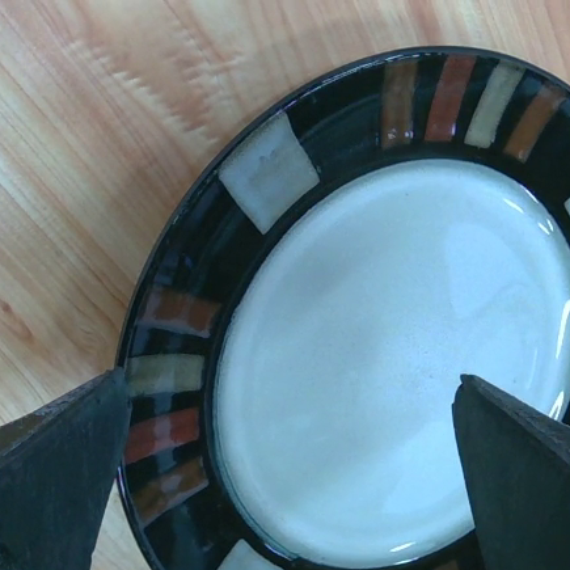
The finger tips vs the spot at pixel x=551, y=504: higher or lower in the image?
Higher

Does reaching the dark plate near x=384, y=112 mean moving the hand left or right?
Right

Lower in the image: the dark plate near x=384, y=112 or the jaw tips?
The jaw tips

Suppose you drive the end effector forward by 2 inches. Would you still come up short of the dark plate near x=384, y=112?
Yes

